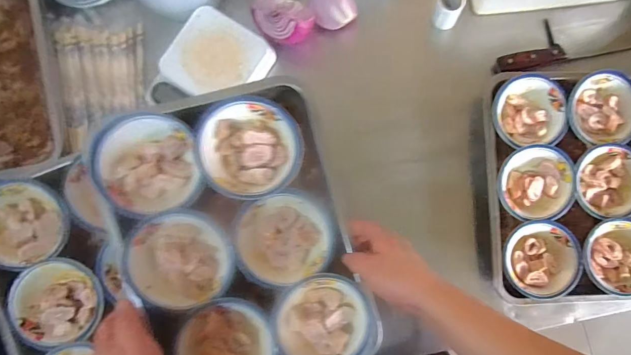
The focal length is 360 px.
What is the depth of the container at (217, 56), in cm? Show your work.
Edges: (182, 26), (266, 77)
True size ~ 16.5 cm
Apparent size = sqrt((266 - 182)**2 + (77 - 26)**2) = 98 px
Depth = focal length * true size / apparent size = 360 * 16.5 / 98 = 60.6 cm
